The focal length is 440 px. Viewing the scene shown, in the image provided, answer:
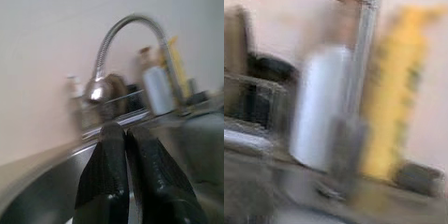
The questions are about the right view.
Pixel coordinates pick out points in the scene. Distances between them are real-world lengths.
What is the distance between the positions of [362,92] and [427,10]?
0.158m

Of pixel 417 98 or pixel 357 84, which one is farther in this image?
pixel 417 98

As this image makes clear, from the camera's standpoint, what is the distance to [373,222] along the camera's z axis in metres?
0.352

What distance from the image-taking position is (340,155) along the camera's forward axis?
410mm

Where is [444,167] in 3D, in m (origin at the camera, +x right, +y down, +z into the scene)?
(0.130, 0.068, 0.521)

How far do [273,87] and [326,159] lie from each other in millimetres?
96

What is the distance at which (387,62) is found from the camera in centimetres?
48.0

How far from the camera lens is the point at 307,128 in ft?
1.548

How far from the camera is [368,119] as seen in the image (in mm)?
466

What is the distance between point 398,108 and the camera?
0.466m

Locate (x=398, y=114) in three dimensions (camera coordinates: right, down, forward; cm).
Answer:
(6.6, 0.3, 46.7)

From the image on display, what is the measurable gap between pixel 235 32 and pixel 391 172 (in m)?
0.226

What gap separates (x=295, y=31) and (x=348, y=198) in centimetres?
23.0

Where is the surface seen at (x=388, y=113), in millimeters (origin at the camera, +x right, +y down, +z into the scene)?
(55, 2, 462)

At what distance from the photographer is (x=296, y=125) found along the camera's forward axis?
1.574 ft

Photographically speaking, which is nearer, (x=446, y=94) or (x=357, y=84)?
(x=357, y=84)

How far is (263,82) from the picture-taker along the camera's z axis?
18.42 inches

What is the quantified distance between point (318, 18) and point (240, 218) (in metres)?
0.479

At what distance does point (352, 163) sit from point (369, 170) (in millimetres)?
76

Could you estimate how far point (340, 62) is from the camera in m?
0.468
